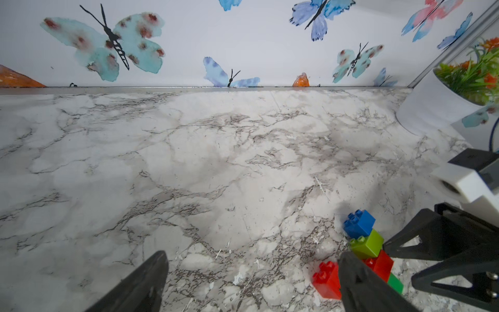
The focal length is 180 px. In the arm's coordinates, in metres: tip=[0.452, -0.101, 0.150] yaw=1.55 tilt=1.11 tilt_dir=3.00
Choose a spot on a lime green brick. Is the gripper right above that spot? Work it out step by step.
Lime green brick: at (366, 247)
Going straight down, the gripper lands at: (222, 278)
Offset right in the image: about 0.182 m
Offset up in the image: about 0.032 m
Image right, in the arm's axes = (cos(yaw), sin(yaw)) = (cos(1.55), sin(1.55)) = (0.021, 1.000)
Image up, in the arm's axes = (-sin(yaw), cos(yaw)) = (-1.000, 0.021)
Move = offset right * image right + offset up * image up = 0.182 * (0.021, 1.000) + 0.032 * (-1.000, 0.021) = (-0.028, 0.183) m
Target = tip + move = (0.452, -0.101) + (-0.028, 0.183) = (0.424, 0.082) m
Length of the move = sqrt((-0.028)^2 + 0.183^2) = 0.185 m
Lined up (within 0.02 m)? 0.185 >= 0.02, so no
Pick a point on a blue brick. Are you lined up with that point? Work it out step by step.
Blue brick: at (357, 226)
Going straight down, the gripper lands at: (222, 278)
Offset right in the image: about 0.180 m
Offset up in the image: about 0.058 m
Image right, in the arm's axes = (cos(yaw), sin(yaw)) = (cos(1.55), sin(1.55)) = (0.021, 1.000)
Image up, in the arm's axes = (-sin(yaw), cos(yaw)) = (-1.000, 0.021)
Move = offset right * image right + offset up * image up = 0.180 * (0.021, 1.000) + 0.058 * (-1.000, 0.021) = (-0.054, 0.181) m
Target = tip + move = (0.452, -0.101) + (-0.054, 0.181) = (0.398, 0.080) m
Length of the move = sqrt((-0.054)^2 + 0.181^2) = 0.189 m
Lined up (within 0.02 m)? 0.189 >= 0.02, so no
